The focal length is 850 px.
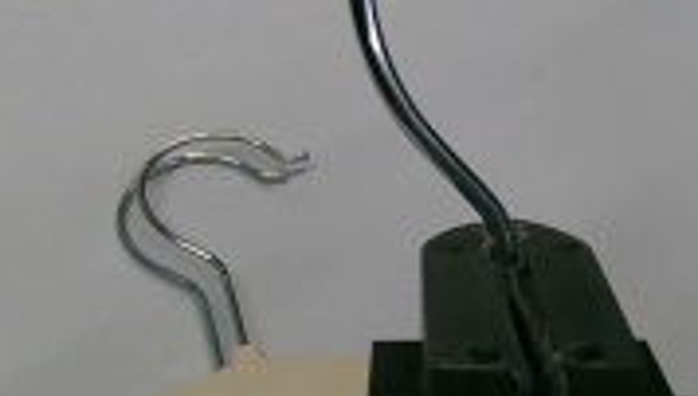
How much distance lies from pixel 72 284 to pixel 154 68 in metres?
0.089

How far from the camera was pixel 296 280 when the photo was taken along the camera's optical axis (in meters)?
0.243

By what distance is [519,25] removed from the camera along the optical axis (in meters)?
0.332

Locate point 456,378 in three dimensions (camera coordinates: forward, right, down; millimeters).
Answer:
(81, 10, 17)

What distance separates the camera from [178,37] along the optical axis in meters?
0.304

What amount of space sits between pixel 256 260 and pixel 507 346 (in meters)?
0.167

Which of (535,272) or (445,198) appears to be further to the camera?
(445,198)

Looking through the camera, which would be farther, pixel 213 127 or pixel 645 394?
pixel 213 127

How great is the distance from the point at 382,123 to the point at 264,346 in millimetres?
95

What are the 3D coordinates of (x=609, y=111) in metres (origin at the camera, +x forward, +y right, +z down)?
(0.305, 0.095, -0.031)

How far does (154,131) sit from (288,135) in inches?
1.64

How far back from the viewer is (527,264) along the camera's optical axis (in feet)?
0.344

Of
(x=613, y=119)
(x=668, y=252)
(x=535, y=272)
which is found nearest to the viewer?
(x=535, y=272)

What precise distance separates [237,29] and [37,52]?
67 mm

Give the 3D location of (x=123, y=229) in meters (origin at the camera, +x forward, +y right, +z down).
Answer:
(0.247, -0.063, 0.009)

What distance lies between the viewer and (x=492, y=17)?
33.3 centimetres

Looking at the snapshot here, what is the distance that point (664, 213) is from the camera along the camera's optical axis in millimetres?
276

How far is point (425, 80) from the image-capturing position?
305 mm

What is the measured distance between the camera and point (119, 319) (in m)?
0.229

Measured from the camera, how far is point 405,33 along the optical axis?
0.320m

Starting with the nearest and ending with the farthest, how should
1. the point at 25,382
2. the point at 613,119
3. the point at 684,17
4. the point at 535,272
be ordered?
1. the point at 535,272
2. the point at 25,382
3. the point at 613,119
4. the point at 684,17

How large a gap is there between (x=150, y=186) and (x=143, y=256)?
0.090 ft

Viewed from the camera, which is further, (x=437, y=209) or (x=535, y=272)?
(x=437, y=209)
